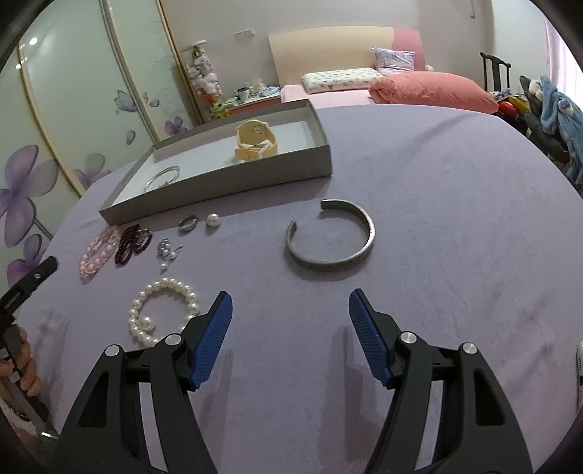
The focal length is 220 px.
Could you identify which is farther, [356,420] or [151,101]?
[151,101]

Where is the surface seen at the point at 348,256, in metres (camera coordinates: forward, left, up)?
(0.146, -0.038, -0.013)

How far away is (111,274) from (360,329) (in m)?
0.260

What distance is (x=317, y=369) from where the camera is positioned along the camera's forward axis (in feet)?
0.358

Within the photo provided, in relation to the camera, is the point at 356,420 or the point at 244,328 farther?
the point at 244,328

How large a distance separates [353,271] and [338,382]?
7.3 cm

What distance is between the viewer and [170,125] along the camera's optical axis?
4.849ft

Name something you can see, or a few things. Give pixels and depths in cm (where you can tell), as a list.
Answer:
- open grey metal cuff [331,237]: 17.0 cm
- ring [188,222]
- white pearl bracelet [165,311]
- bed [401,88]: 81.6 cm
- shallow grey tray [219,190]: 22.8 cm
- cream-yellow watch [256,141]

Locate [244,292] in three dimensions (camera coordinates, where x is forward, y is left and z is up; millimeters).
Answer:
(153, 33, -39)

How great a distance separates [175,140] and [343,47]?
77.80 inches

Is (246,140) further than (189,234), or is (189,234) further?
(246,140)

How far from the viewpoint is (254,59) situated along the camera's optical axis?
5.221ft

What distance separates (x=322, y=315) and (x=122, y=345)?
16.9 cm

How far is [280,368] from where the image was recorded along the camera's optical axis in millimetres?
113

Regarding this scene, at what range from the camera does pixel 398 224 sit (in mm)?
164

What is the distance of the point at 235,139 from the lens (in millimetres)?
344

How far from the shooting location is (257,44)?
147.5cm

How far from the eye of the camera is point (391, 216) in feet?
0.562
